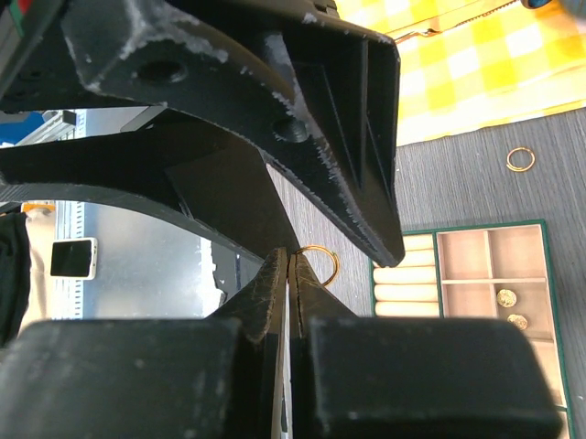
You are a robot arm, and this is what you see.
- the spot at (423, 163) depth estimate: 15 inches
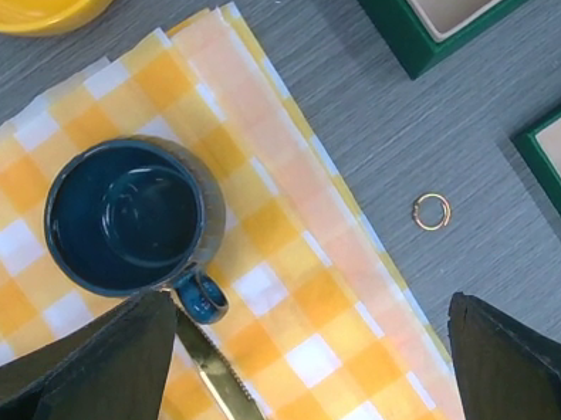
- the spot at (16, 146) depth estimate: 13 inches
